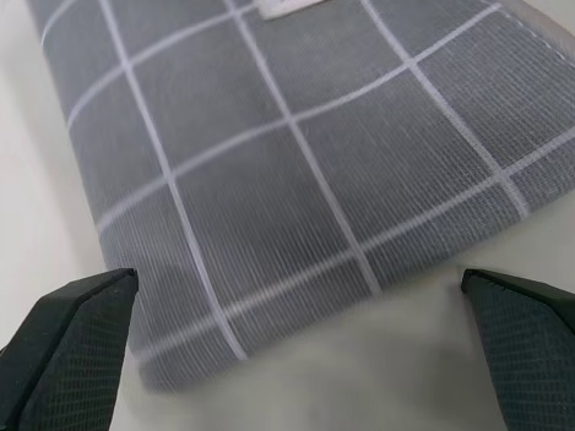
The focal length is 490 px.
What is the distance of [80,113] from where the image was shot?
14.4 centimetres

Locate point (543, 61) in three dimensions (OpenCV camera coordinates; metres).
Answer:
(0.055, -0.033, 0.109)

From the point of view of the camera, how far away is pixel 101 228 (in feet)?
0.42

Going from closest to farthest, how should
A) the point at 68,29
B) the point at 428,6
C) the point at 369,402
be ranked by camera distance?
1. the point at 369,402
2. the point at 428,6
3. the point at 68,29

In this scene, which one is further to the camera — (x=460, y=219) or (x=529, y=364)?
(x=460, y=219)

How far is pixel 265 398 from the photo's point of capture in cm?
10.5

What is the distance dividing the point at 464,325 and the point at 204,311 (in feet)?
0.18

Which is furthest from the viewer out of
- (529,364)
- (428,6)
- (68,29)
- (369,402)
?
(68,29)

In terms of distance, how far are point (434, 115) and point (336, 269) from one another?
41mm

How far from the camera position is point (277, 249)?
10.9cm

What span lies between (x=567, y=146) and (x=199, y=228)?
0.08 meters

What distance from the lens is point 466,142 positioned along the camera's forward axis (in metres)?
0.11

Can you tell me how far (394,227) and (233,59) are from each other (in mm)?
63

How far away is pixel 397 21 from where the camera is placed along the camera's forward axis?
4.91 inches

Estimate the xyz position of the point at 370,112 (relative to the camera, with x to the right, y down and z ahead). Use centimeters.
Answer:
(1.9, -2.4, 11.5)

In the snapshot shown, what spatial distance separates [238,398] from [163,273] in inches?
1.34

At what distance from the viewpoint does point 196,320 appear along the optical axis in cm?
10.8

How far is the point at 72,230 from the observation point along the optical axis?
0.510 ft

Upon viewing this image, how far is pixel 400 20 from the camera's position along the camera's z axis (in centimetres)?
12.5

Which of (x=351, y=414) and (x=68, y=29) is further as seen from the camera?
(x=68, y=29)

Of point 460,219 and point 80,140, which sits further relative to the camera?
point 80,140

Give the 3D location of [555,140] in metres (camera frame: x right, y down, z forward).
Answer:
(0.054, -0.015, 0.102)

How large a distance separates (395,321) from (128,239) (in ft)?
0.22
